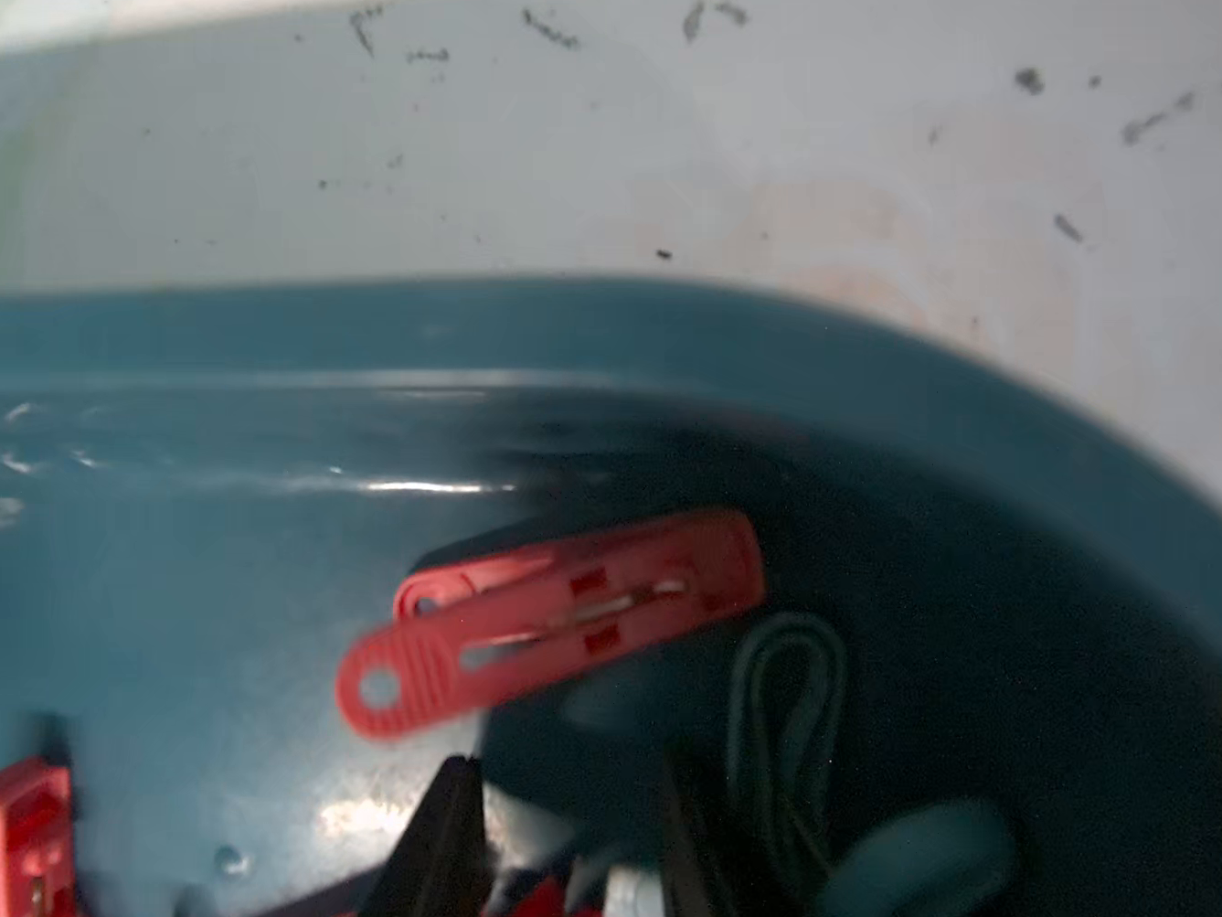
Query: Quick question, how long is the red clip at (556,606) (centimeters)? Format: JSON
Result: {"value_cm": 7.2}
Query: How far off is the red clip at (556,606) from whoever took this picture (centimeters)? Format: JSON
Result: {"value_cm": 9.3}
